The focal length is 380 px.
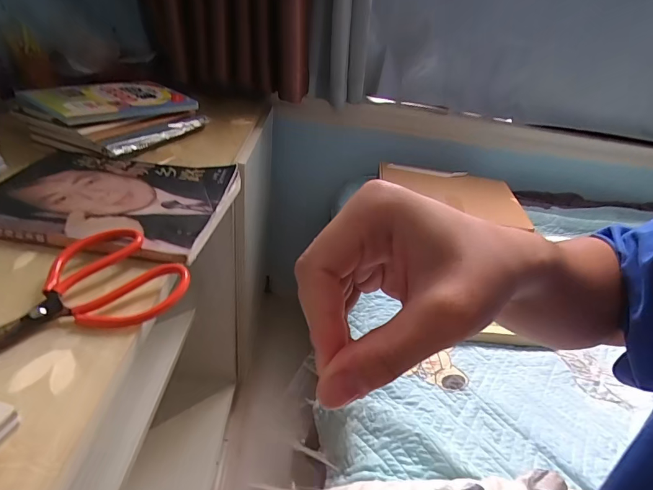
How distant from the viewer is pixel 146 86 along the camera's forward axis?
0.688m

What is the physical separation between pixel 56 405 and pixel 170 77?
0.890 m

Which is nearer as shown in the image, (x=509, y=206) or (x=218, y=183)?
(x=218, y=183)

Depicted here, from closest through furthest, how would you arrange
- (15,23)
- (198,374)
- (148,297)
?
1. (148,297)
2. (15,23)
3. (198,374)

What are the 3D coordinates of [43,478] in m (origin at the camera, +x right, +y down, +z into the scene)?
(-0.163, 0.135, 0.230)

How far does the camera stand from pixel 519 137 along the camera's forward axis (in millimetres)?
1133

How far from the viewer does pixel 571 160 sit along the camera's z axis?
1.186m

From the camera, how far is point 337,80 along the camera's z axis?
1053 millimetres

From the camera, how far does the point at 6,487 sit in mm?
223

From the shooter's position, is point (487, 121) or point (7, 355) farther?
point (487, 121)

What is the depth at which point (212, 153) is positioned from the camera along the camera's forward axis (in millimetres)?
699

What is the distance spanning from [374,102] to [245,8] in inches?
16.83

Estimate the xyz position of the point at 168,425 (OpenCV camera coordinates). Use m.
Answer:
(-0.348, 0.402, 0.865)

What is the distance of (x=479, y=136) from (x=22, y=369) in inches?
45.78

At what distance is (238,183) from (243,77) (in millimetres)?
610

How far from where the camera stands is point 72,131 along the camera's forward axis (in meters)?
0.548

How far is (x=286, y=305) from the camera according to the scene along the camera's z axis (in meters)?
1.432

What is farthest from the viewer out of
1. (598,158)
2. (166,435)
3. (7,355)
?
(598,158)

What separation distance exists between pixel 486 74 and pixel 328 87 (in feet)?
1.605

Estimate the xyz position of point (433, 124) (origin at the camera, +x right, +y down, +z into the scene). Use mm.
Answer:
(317, -353, 1090)

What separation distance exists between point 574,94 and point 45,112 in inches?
48.82

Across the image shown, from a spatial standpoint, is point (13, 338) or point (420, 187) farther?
point (420, 187)

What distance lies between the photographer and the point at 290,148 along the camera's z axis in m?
1.088
